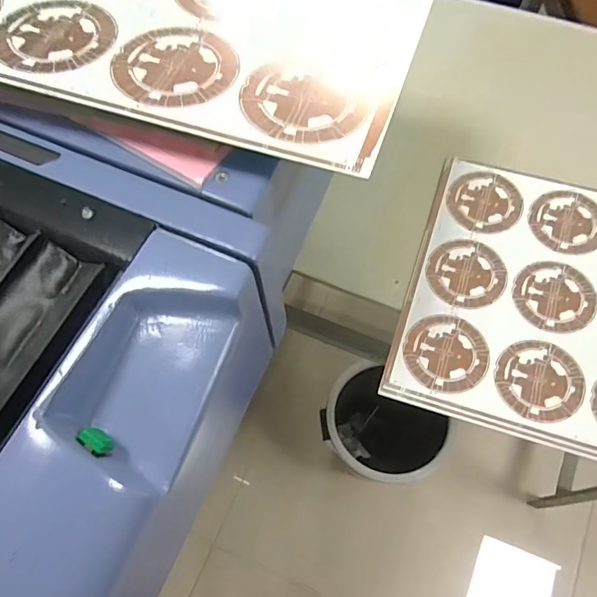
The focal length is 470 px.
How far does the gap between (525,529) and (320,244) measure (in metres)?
0.95

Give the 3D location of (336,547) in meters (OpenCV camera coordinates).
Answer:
(0.090, 0.599, 1.036)

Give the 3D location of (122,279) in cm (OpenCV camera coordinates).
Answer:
(-11.6, -0.8, 31.4)

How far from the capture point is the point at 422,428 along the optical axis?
1129mm

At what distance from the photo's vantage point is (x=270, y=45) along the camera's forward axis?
1.269 feet

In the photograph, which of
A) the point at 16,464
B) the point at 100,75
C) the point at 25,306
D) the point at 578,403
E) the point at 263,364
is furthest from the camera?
the point at 578,403

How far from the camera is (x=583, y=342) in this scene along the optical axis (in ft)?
1.68

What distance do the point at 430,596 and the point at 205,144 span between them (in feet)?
3.67

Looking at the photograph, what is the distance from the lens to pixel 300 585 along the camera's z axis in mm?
1001

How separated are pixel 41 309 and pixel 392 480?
2.423 feet

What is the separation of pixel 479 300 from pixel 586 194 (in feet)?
0.67

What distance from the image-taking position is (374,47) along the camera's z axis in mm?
391

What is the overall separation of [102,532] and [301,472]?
911 mm

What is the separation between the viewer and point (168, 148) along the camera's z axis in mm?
349

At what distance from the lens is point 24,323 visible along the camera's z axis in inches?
12.56

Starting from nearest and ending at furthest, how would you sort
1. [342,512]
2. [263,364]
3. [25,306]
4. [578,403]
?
[25,306], [263,364], [578,403], [342,512]

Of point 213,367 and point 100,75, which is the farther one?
point 100,75

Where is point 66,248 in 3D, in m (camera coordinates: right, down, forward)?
(-0.165, -0.031, 0.339)

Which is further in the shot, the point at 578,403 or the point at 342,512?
the point at 342,512

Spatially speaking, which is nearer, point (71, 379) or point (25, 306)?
point (71, 379)

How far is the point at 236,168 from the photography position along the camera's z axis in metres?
0.35

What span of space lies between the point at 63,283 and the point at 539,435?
0.46m

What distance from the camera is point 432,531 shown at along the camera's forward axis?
3.516 ft
